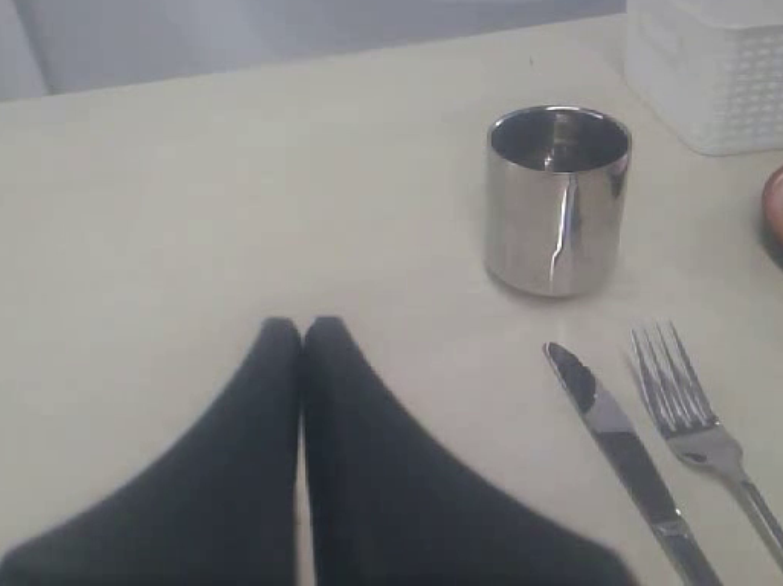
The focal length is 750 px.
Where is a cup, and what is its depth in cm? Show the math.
Position in the image: (556, 157)
Opposite edges: (556, 295), (560, 107)
Span in pixels = √((560 − 556)² + (295 − 107)²) = 188 px
Real span ≈ 9.3 cm
Distance from the camera = focal length × real span ÷ span in pixels = 750 × 9.3 ÷ 188 = 37.1 cm
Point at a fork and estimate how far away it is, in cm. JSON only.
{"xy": [670, 388], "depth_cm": 32.0}
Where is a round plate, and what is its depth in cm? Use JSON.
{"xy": [779, 200], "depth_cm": 38.2}
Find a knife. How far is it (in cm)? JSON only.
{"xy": [603, 417], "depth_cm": 31.0}
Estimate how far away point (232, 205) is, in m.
0.480
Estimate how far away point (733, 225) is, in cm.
40.8
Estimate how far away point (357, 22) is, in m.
0.960
